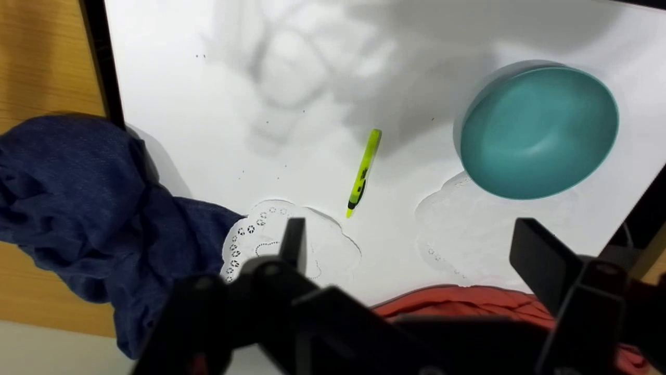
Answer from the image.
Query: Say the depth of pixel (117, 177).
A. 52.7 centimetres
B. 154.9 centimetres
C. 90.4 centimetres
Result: A
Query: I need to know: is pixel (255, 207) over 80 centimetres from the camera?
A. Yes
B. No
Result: B
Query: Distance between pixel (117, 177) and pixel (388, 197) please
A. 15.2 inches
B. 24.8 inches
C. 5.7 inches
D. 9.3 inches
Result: A
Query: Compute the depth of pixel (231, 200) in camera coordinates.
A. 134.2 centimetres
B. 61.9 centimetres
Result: B
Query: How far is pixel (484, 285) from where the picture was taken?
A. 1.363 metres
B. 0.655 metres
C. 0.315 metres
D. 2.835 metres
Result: B
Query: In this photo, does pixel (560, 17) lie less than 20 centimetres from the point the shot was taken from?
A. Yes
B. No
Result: B
